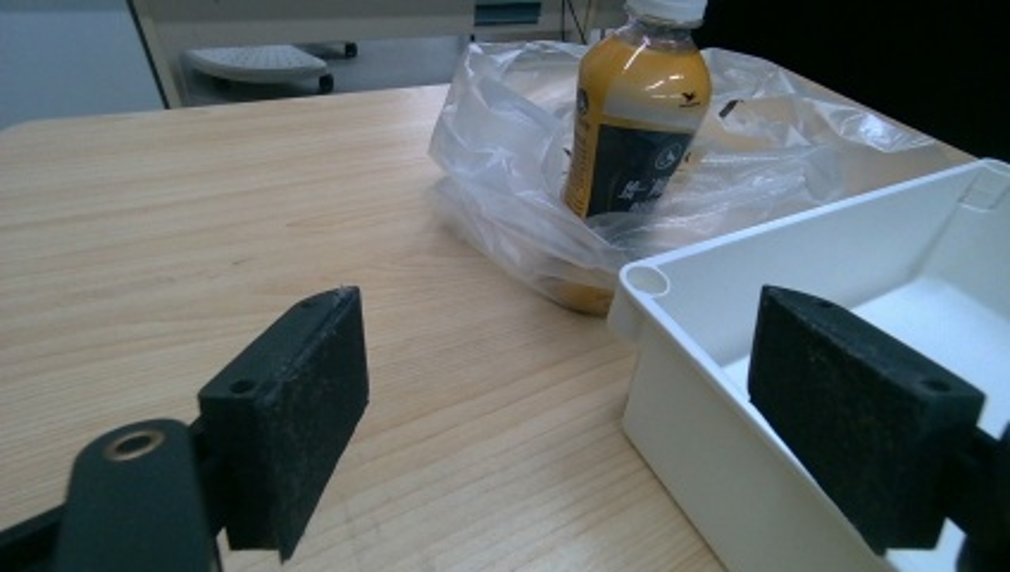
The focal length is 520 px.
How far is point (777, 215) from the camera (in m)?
0.239
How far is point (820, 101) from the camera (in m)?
0.371
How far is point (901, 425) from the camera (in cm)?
6.7
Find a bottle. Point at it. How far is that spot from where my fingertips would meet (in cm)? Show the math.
Where the fingertips would meet: pixel (549, 320), depth ≈ 11.4 cm
Bottle: pixel (644, 94), depth ≈ 20.6 cm
Ahead = object depth - fingertip depth = 20.6 - 11.4 = 9.2 cm
Right of the fingertips ≈ 4.6 cm
Down from the fingertips ≈ -8.4 cm
Distance = √(ahead² + right² + down²) = √(9.2² + 4.6² + (-8.4)²) = 13.3 cm
